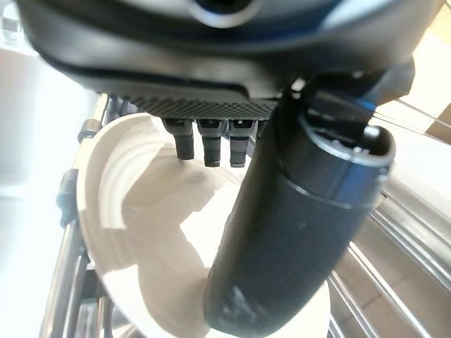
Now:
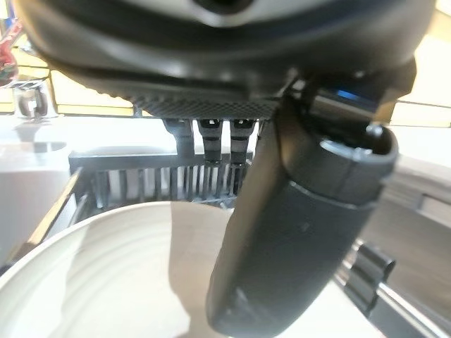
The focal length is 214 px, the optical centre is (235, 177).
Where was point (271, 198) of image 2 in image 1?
on the gripper
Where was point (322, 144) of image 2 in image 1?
on the gripper
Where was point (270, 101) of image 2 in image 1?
on the gripper
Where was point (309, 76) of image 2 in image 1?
on the gripper
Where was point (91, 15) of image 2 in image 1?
on the gripper
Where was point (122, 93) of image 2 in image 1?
on the gripper
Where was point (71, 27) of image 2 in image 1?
on the gripper
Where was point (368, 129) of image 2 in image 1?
on the gripper
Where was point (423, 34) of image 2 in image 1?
on the gripper
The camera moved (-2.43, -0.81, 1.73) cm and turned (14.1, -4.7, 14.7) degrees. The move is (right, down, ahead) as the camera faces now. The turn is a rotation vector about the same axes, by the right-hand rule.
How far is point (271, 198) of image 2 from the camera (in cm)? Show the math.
Match in image 1: it moves with the camera, so can't triangulate
Estimated depth: about 5.8 cm
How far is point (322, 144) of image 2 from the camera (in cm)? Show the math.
Match in image 1: it moves with the camera, so can't triangulate
Estimated depth: about 5.0 cm
